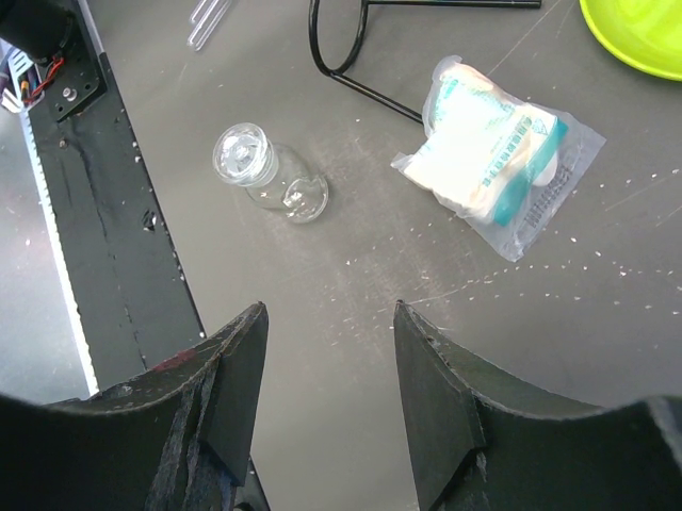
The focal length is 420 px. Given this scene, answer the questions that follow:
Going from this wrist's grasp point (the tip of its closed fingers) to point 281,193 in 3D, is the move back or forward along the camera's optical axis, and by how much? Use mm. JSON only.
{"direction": "forward", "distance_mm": 125}

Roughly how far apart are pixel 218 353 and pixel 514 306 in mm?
218

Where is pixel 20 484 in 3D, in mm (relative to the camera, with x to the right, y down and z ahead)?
(-29, 21, 38)

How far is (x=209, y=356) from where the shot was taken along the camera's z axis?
95 mm

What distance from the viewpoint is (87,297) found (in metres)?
0.385

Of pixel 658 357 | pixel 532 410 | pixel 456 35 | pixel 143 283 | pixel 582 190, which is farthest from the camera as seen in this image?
pixel 143 283

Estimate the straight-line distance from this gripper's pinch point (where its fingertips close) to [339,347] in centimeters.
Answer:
15.7

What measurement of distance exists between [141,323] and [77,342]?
0.076 m

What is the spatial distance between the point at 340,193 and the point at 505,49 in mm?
155

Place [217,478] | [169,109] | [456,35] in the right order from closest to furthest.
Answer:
[217,478]
[456,35]
[169,109]

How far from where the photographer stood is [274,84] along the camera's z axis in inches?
14.05

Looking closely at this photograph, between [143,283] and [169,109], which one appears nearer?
[143,283]

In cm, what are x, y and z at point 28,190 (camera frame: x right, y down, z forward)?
(-33.1, -7.3, 43.7)

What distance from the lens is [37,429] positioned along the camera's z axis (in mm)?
39

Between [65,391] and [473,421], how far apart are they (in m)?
0.424

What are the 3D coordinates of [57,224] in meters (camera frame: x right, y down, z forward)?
(-0.285, -0.035, 0.414)

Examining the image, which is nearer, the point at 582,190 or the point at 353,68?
the point at 582,190

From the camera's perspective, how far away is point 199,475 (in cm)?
7.6

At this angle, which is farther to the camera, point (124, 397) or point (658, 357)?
point (658, 357)

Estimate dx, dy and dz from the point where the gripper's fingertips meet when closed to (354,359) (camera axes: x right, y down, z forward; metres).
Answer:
(0.013, 0.051, 0.146)

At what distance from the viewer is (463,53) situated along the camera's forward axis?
0.995 ft

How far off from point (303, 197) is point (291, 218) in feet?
0.091

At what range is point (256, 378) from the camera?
12.7cm

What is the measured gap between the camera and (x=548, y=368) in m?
0.252

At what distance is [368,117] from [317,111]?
1.77 inches

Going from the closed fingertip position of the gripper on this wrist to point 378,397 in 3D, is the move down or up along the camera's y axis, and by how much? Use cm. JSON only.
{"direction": "down", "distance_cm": 7.5}

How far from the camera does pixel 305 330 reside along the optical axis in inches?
12.24
